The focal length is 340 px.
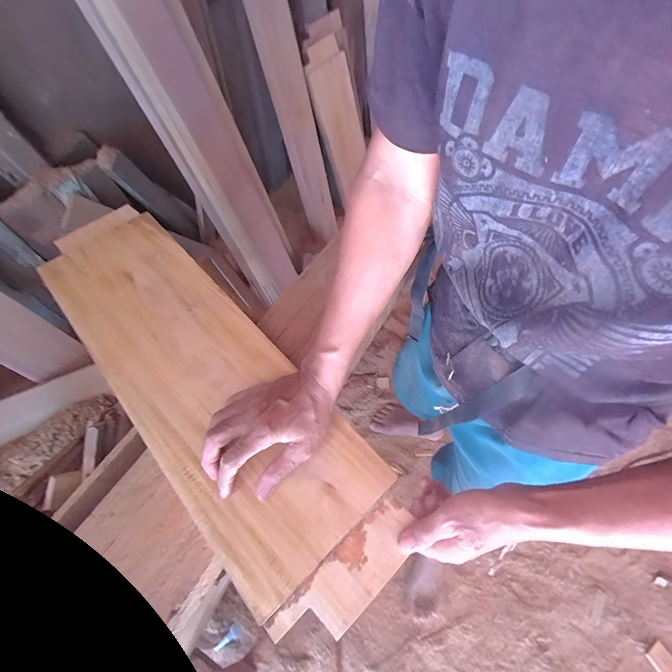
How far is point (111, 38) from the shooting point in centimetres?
54.8

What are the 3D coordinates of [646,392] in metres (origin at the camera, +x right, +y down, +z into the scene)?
(0.214, 0.039, 0.236)

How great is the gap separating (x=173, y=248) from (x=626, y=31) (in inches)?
22.24

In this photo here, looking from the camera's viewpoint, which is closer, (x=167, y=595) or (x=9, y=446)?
(x=167, y=595)

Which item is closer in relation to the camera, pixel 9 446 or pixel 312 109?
pixel 9 446

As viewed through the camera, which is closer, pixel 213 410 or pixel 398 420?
pixel 213 410

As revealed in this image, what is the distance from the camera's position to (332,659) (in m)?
0.820

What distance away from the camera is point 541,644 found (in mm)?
857

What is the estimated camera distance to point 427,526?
0.339 m

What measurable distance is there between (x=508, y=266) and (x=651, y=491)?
200mm

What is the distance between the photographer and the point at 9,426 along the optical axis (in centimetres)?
84.1

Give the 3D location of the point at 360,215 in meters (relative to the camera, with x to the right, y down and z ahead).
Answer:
(0.024, -0.117, 0.331)

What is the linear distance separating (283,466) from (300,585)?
0.361 feet

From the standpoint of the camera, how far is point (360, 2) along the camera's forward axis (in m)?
1.260

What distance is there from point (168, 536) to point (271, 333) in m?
0.275

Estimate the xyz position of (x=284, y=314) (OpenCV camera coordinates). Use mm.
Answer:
(-78, -33, 522)

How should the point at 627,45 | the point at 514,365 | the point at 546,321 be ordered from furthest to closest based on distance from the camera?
the point at 514,365 > the point at 546,321 > the point at 627,45

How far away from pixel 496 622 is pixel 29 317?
149.7 centimetres

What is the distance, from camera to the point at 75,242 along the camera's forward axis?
0.555 meters

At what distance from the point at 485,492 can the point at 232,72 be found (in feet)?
4.252

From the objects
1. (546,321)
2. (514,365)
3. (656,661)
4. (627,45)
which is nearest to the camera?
(627,45)

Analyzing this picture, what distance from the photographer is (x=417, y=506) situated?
1.233ft

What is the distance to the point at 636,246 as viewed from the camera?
166 millimetres
